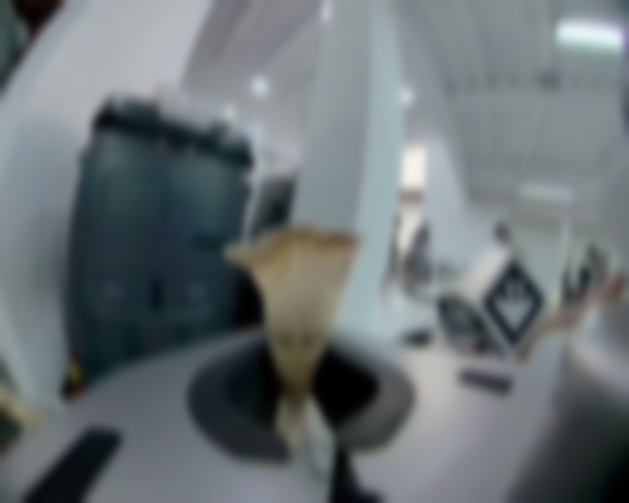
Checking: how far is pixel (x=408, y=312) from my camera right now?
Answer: Looking through the camera, pixel (x=408, y=312) is about 0.9 m away.
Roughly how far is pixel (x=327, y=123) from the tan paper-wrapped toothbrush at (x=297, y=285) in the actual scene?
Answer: The vector from pixel (x=327, y=123) to the tan paper-wrapped toothbrush at (x=297, y=285) has a length of 0.5 m.
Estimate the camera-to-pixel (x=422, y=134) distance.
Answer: The distance between the lens and pixel (x=422, y=134) is 4.4 m.
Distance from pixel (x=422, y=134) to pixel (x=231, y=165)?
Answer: Taking depth into account, pixel (x=231, y=165) and pixel (x=422, y=134) are 6.2 m apart.
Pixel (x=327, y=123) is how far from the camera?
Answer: Relative to the camera, pixel (x=327, y=123) sits at a depth of 0.4 m.
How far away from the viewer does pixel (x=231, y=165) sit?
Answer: Pixel (x=231, y=165) has a depth from the camera of 0.5 m.
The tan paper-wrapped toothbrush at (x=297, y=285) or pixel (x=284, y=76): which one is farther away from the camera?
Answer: When the tan paper-wrapped toothbrush at (x=297, y=285) and pixel (x=284, y=76) are compared by camera distance, the farther is pixel (x=284, y=76).
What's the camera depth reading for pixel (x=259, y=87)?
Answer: Seen from the camera, pixel (x=259, y=87) lies at a depth of 3.6 m.
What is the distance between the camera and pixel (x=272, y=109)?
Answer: Pixel (x=272, y=109) lies at roughly 4.4 m from the camera.
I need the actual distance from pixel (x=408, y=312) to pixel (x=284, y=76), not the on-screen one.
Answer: The real-world distance between pixel (x=408, y=312) and pixel (x=284, y=76) is approximately 5.6 m.
